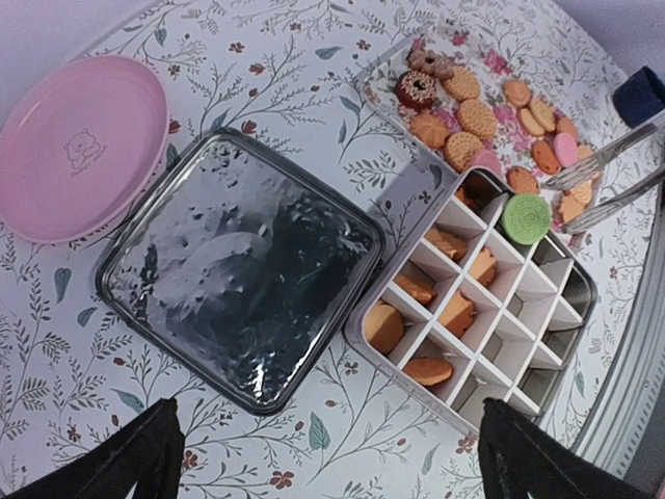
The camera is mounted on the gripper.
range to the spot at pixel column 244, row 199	28.9 cm
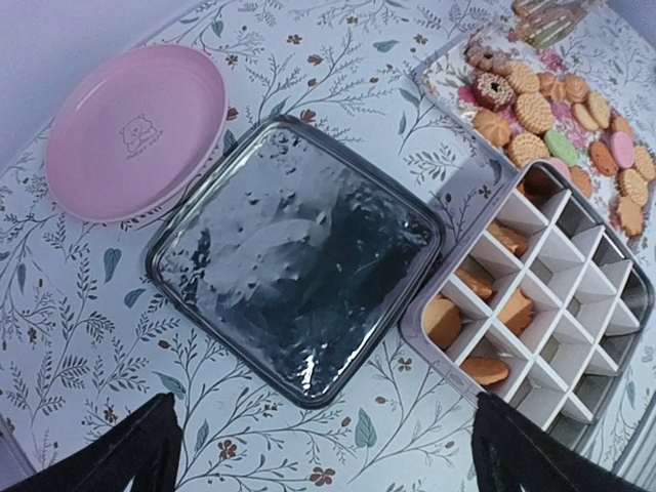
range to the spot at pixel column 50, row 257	26.4 cm
